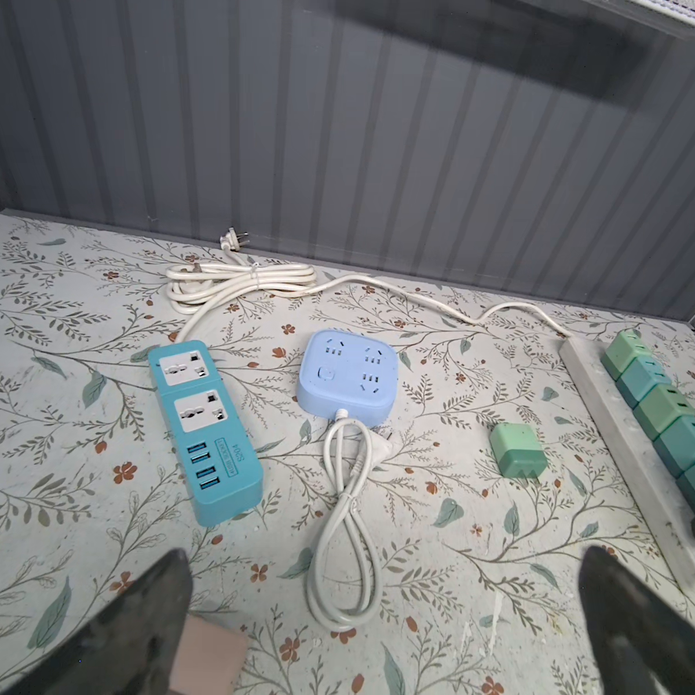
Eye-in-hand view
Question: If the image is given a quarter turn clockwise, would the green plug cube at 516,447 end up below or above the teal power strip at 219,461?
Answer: below

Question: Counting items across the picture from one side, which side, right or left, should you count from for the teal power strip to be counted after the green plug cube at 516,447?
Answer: right

